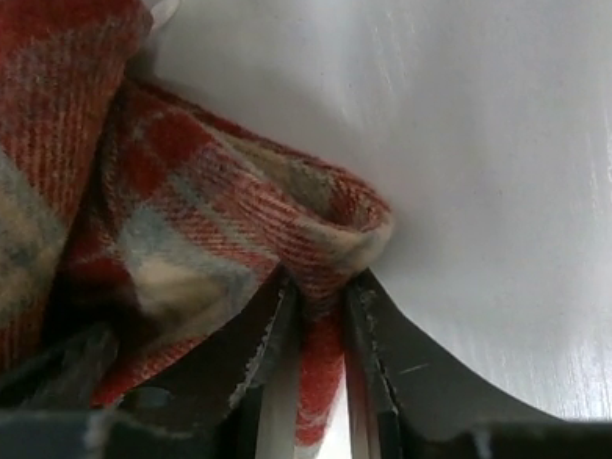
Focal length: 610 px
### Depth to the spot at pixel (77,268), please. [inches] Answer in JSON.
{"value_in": 5.9}

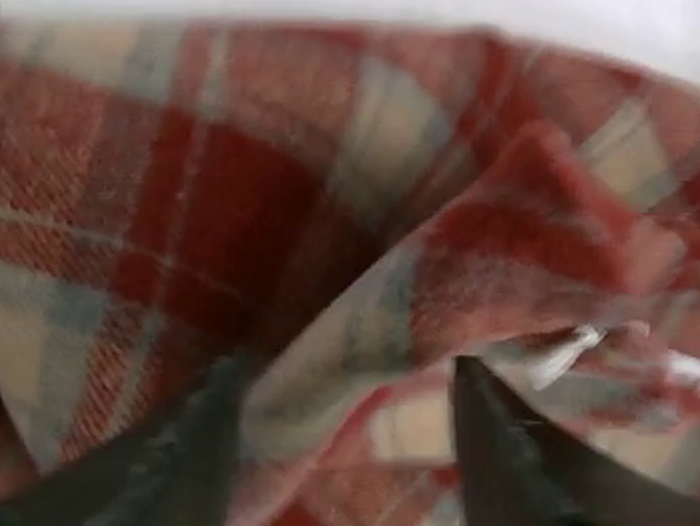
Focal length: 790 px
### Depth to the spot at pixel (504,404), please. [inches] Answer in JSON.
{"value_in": 4.5}

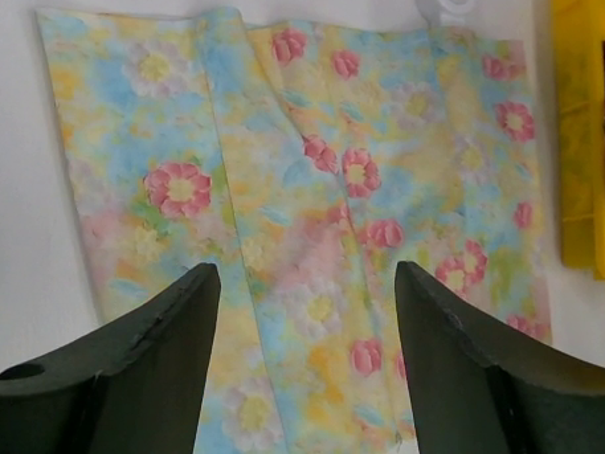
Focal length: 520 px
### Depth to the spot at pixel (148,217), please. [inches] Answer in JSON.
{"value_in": 14.5}

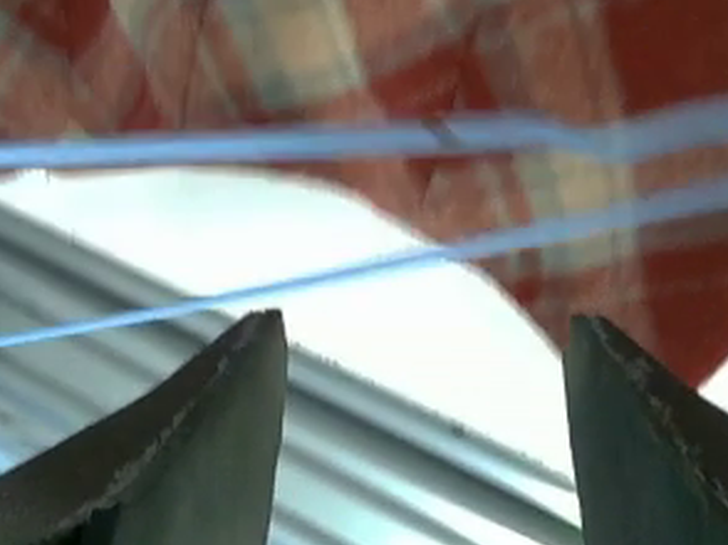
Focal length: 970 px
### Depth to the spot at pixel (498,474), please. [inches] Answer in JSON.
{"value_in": 14.5}

